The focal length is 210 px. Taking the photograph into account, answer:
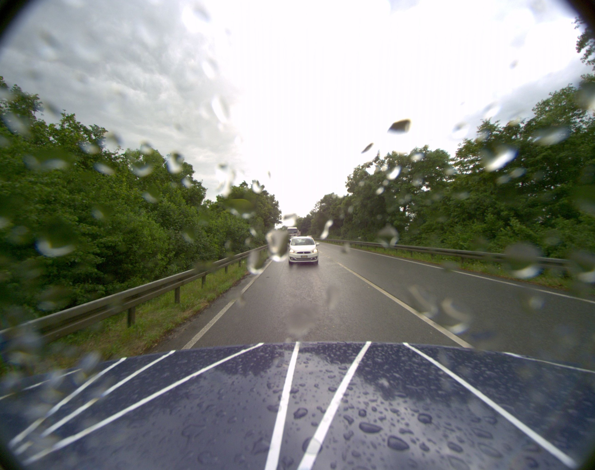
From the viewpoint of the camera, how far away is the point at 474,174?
14555mm

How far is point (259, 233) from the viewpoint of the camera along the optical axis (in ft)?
74.3

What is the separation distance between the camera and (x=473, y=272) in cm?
811

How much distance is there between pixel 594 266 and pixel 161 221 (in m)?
14.7

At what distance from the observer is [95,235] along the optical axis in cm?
457

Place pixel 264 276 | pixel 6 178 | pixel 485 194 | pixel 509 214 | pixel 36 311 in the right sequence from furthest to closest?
pixel 485 194 → pixel 509 214 → pixel 264 276 → pixel 6 178 → pixel 36 311

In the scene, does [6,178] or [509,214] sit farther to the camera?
[509,214]

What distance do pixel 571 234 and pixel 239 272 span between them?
12890 mm

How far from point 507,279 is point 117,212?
12865 millimetres

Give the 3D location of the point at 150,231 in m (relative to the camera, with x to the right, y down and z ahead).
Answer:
(-4.96, -0.20, 6.99)

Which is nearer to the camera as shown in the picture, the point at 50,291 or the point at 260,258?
the point at 50,291

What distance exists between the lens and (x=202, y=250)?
33.2ft

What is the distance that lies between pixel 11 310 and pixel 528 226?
1665cm

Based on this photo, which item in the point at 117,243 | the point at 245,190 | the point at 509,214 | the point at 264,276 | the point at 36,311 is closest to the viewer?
the point at 36,311

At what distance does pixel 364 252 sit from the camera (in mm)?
18422

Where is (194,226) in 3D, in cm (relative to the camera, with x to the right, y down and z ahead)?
(-565, -60, 1137)

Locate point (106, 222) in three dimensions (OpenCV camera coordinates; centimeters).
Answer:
(-552, -42, 600)

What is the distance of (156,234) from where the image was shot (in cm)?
703

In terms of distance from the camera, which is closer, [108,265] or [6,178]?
[6,178]

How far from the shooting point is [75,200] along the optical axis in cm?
470

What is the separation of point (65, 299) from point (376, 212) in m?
24.9

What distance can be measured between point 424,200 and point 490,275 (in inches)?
493

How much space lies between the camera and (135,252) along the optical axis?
575cm
